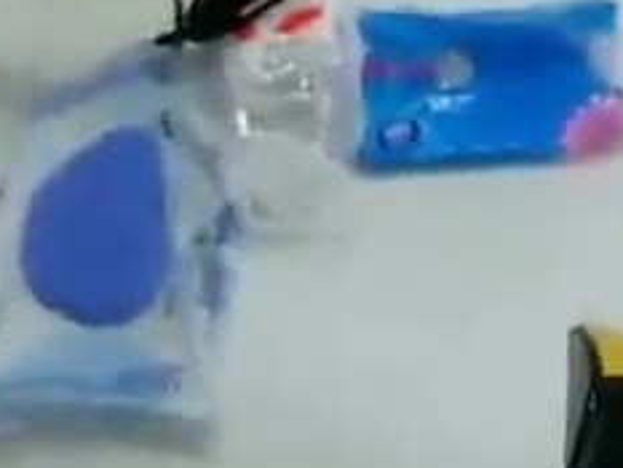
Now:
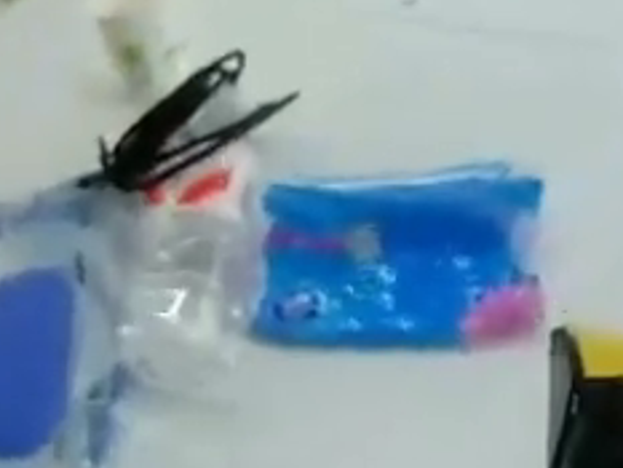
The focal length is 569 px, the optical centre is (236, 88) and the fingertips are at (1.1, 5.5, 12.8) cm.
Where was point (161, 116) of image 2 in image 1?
out of view
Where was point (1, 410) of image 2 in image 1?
[96, 279]
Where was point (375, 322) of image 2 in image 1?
[476, 142]
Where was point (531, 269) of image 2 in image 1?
[616, 82]
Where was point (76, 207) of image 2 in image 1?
[154, 66]
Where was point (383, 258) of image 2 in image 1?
[477, 80]
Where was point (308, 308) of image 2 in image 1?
[409, 135]
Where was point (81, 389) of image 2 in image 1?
[185, 238]
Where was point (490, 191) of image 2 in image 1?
[568, 14]
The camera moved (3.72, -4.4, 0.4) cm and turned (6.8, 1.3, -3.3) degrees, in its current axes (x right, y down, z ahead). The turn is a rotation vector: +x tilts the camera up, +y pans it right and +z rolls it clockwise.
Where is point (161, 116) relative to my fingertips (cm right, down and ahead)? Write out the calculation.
Same point in image 1: out of view, so can't triangulate
Depth by eye: about 30.0 cm
Right of the camera = (x - centre x) * depth / focal length = (161 - 236) * 30.0 / 569 = -4.0 cm
Down from the camera = (y - centre y) * depth / focal length = (116 - 88) * 30.0 / 569 = 1.5 cm
Offset = (right, down, depth) - fingertips = (-4.0, 1.5, 30.0) - (1.1, 5.5, 12.8) = (-5.1, -4.0, 17.2) cm
Between the fingers? no
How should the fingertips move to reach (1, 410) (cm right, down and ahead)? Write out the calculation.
Same point in image 1: (96, 279)
Lens distortion: too large to triangulate
Depth by eye: about 21.2 cm
Right of the camera: about -10.7 cm
Down from the camera: about 14.7 cm
Offset = (right, down, depth) - fingertips = (-10.7, 14.7, 21.2) - (1.1, 5.5, 12.8) = (-11.8, 9.2, 8.4) cm
Between the fingers? no
